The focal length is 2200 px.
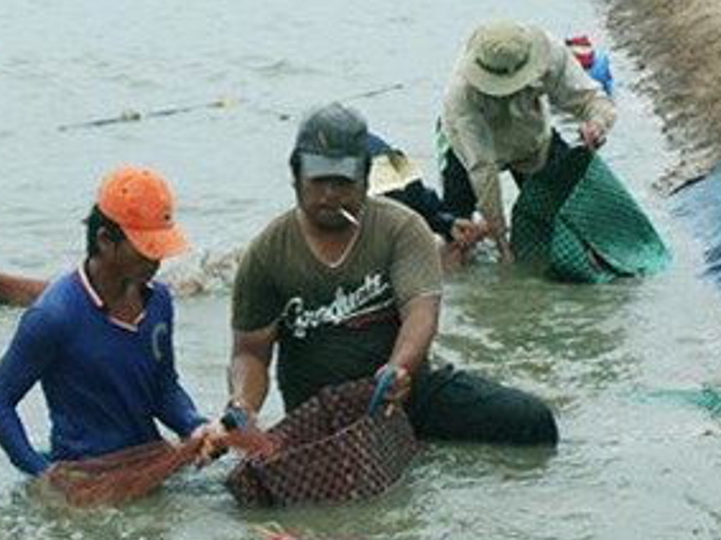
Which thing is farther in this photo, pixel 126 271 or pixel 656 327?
pixel 656 327

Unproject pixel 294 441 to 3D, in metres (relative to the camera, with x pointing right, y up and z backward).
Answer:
(-0.21, -0.53, -6.83)

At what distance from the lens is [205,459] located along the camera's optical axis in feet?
20.8

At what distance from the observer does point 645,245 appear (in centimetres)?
1006

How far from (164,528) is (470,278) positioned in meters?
3.49

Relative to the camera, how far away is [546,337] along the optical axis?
9.11m

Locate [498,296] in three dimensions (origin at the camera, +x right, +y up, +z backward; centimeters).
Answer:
(60, -12, -969)

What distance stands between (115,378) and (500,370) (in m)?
2.50

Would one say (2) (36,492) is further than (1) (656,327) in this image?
No

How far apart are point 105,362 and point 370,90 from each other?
9602mm

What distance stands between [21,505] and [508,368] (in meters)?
2.40

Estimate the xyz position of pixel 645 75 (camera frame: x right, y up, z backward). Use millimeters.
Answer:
(2044, 1403, -16042)

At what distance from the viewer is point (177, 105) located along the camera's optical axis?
50.9 feet

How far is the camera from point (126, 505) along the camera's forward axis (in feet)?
22.2

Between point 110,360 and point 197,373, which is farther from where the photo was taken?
point 197,373

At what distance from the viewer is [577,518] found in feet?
22.2

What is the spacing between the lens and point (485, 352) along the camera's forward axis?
8.91m

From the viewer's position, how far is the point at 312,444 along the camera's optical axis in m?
6.74

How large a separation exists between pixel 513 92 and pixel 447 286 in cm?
99

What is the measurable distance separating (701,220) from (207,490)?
4.64 m

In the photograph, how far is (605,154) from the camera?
13268mm
